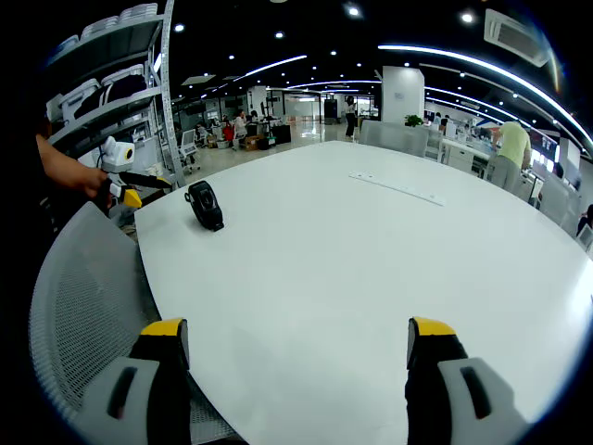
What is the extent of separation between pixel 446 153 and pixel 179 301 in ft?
11.010

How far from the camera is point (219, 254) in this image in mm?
305

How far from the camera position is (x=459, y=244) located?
291mm

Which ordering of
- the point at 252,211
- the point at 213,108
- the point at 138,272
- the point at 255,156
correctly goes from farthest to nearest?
the point at 213,108 → the point at 255,156 → the point at 252,211 → the point at 138,272

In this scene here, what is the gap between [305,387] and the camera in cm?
13.9

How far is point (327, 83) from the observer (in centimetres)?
503.8

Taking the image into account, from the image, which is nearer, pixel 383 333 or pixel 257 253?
pixel 383 333

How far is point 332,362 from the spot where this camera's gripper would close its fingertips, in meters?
0.084

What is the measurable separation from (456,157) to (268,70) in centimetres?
568.3

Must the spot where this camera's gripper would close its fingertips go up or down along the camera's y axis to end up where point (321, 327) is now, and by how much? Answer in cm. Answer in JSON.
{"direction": "down", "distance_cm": 4.6}

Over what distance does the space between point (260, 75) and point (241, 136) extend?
2660 millimetres

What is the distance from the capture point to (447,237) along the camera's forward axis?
1.019 ft

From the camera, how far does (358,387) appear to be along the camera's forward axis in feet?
0.442

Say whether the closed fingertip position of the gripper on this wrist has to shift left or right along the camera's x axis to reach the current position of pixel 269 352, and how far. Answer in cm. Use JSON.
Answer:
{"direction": "left", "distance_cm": 3.6}

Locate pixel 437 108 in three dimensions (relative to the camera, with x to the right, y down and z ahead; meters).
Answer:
(4.521, -3.962, 4.324)

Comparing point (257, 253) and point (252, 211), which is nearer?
point (257, 253)

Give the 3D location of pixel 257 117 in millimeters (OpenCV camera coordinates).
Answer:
(-1168, -3047, 4615)

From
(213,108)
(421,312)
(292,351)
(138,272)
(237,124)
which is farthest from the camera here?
(213,108)

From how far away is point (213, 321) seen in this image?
0.661ft

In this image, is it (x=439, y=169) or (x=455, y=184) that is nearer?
(x=455, y=184)

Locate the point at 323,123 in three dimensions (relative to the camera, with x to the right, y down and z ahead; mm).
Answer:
(712, -3177, 5261)

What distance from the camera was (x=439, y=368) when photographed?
5.2 cm

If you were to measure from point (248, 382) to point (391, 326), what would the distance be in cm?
16.4

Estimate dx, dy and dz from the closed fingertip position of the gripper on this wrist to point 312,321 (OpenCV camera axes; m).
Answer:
(0.010, 0.041, 0.078)

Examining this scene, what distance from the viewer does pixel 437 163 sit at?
0.816 meters

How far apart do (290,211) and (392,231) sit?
0.210m

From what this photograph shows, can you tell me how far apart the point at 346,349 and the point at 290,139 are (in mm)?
5153
